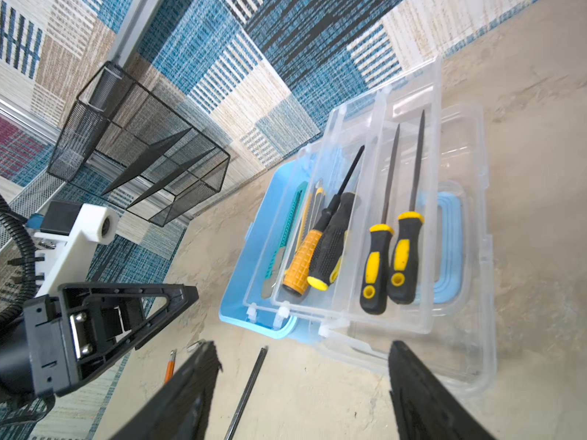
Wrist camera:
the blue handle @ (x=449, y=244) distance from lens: 258 mm.
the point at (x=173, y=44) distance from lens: 521 mm.
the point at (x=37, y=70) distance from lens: 604 mm.
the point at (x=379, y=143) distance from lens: 240 mm.
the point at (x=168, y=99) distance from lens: 625 mm.
